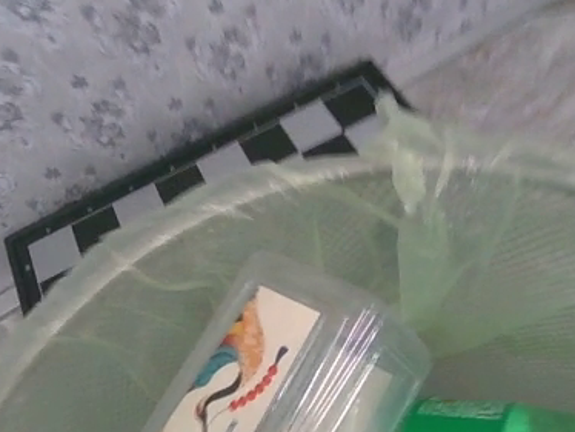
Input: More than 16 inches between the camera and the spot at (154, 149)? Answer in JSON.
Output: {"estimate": true}
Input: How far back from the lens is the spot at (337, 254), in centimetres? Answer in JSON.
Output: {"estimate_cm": 20.4}
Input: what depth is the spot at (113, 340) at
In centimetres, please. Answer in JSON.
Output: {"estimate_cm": 19.0}
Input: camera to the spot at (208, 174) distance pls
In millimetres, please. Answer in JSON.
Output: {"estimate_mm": 503}
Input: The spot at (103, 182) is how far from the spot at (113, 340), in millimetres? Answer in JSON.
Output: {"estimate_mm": 349}
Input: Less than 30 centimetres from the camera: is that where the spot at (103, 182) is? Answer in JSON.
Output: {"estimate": false}
